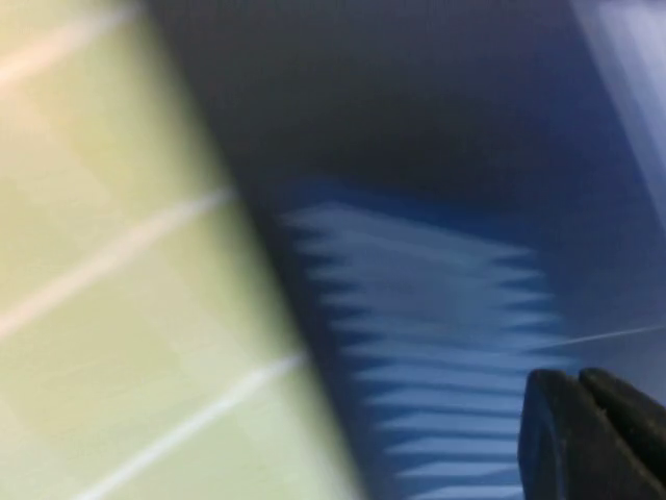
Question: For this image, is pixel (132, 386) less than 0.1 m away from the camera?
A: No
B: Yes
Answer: A

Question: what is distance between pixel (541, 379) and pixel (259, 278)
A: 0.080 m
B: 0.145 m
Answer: A

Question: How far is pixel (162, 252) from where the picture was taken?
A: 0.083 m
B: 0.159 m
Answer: B

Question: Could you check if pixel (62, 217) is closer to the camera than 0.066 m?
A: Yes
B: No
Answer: B

